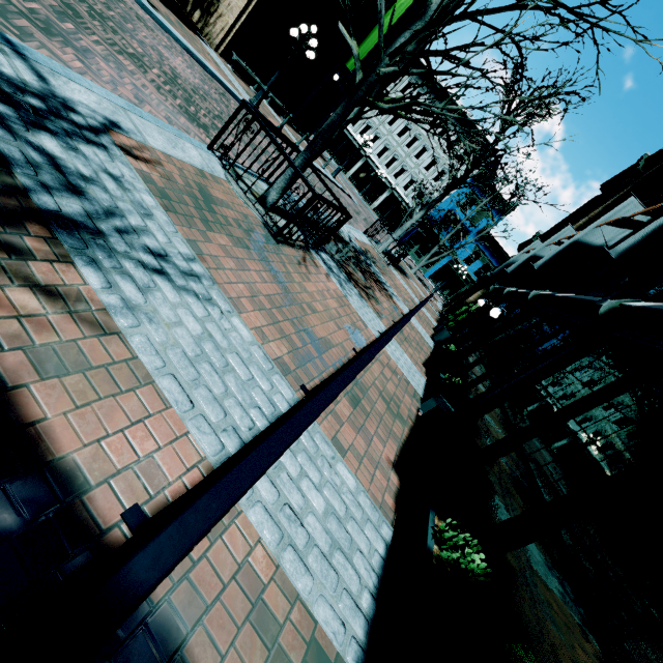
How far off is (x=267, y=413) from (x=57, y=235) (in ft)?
6.36

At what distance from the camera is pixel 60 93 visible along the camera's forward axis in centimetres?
330

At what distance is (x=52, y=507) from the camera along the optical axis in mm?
1398

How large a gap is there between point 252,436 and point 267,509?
510 millimetres

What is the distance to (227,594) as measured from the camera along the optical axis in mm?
1703

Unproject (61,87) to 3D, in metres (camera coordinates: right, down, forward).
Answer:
(-2.76, -2.49, 3.39)

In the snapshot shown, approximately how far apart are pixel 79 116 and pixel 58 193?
148 cm

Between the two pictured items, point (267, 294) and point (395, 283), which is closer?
point (267, 294)

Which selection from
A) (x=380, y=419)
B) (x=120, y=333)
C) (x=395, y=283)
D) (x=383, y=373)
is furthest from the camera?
(x=395, y=283)

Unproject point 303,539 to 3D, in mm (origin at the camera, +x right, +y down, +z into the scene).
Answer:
(-193, 1410, 2250)

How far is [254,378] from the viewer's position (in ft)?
9.52

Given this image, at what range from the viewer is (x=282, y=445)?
3.51 feet

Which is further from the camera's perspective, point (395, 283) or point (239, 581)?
point (395, 283)

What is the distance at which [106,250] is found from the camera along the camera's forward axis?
248 centimetres

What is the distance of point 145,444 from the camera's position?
6.05 feet

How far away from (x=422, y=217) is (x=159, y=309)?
624 inches

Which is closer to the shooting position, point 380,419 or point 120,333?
point 120,333

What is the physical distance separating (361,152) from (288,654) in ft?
146

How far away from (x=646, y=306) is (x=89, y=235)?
6477 millimetres

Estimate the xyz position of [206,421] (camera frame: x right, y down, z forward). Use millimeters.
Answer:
(-841, 604, 2234)

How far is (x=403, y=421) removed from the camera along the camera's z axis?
5.11m

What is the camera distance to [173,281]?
287cm

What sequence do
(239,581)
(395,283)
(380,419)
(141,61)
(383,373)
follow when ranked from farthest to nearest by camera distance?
(395,283)
(141,61)
(383,373)
(380,419)
(239,581)
